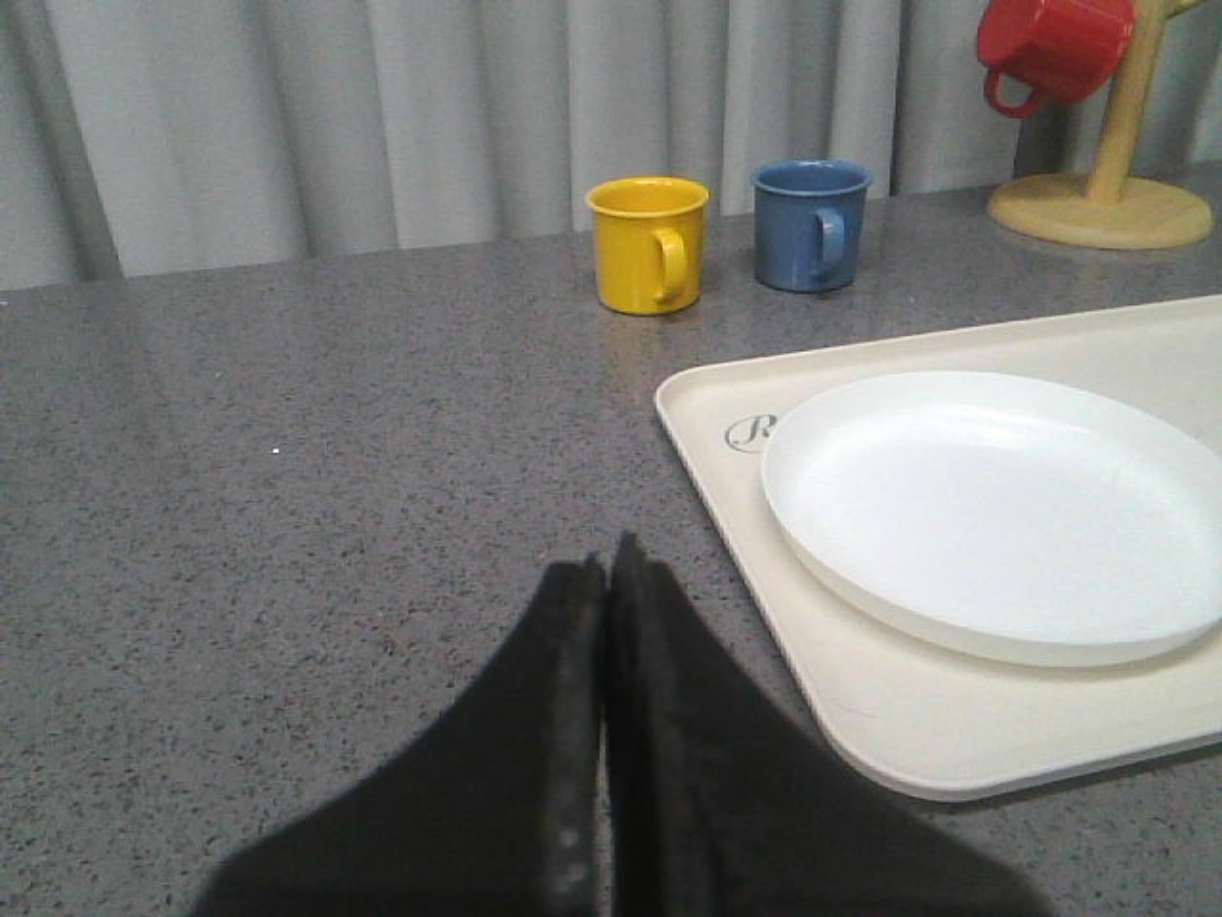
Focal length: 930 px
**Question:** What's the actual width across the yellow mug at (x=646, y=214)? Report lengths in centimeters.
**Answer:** 6.7

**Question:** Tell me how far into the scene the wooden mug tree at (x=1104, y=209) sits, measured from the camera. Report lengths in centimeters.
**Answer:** 70.1

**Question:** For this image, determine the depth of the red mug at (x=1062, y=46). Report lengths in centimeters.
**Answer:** 61.9

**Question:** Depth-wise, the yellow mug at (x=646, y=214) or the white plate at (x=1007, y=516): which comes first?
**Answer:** white plate

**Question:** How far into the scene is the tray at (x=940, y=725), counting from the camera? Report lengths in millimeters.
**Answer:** 298

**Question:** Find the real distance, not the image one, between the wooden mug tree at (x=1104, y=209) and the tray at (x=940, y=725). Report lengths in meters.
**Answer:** 0.542

